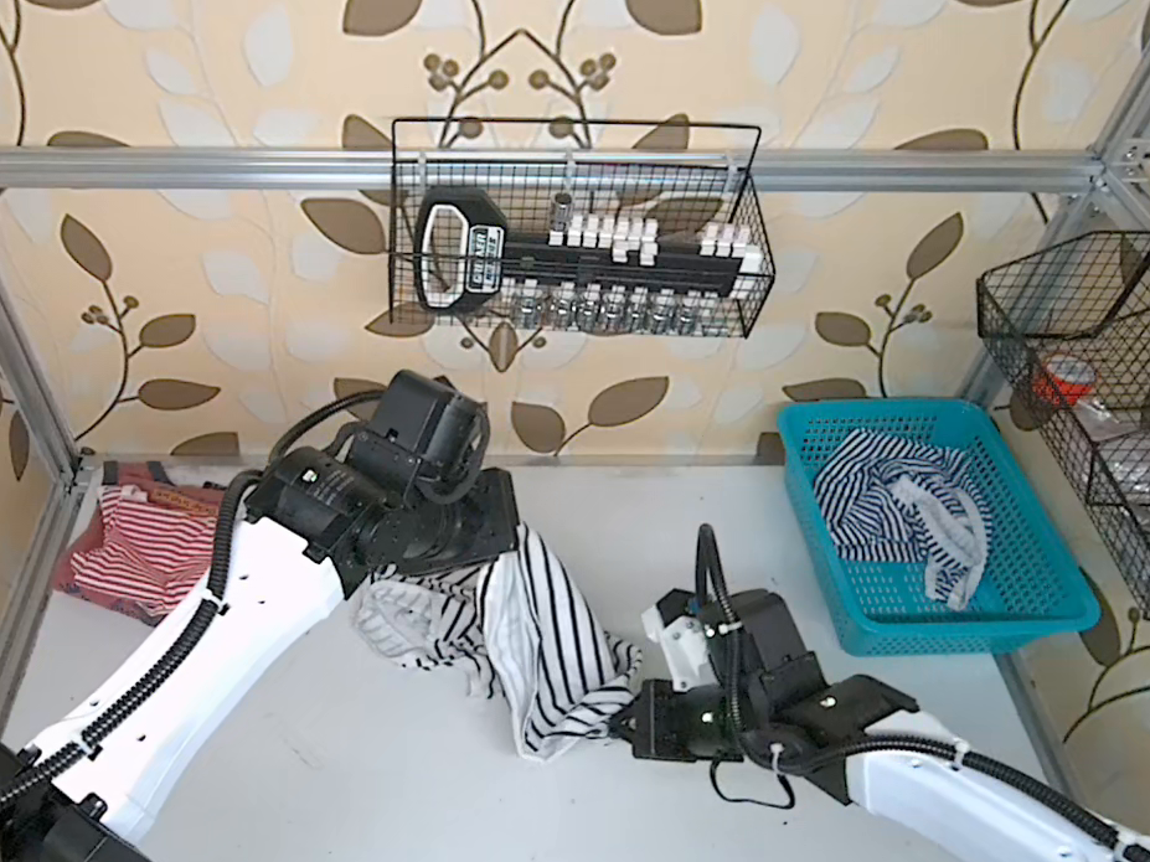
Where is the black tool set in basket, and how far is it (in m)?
(568, 266), 0.851 m
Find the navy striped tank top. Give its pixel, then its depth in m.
(882, 499), 1.138 m
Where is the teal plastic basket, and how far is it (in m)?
(933, 532), 1.094 m
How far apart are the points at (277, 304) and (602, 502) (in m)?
0.481
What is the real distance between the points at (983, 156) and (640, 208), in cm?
34.7
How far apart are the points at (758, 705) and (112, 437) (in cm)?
91.4
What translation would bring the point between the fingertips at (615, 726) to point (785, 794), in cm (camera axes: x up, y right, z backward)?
-2.4, 10.4, 15.1
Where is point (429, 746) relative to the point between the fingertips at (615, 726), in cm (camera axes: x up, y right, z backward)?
-4.2, -17.7, -10.9
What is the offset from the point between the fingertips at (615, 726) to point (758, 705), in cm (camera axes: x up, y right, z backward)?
5.3, 6.6, 20.0
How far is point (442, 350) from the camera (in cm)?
113.7
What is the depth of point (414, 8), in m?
0.834
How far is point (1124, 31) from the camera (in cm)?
84.7
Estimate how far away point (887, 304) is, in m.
1.077
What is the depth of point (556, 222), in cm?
82.4
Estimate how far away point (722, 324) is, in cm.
90.6
